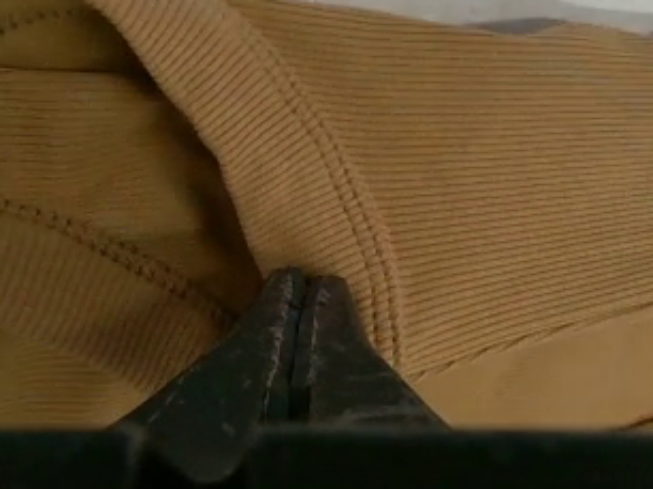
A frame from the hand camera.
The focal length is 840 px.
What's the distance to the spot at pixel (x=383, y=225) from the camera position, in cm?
14.8 cm.
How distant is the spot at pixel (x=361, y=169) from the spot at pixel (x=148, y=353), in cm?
That's roughly 5.0 cm.
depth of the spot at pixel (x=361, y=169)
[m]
0.155 m from the camera.
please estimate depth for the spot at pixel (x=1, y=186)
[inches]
Estimated at 5.5 in.
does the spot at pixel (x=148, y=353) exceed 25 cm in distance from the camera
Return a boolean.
False
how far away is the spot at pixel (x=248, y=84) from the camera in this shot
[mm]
137 mm, roughly.
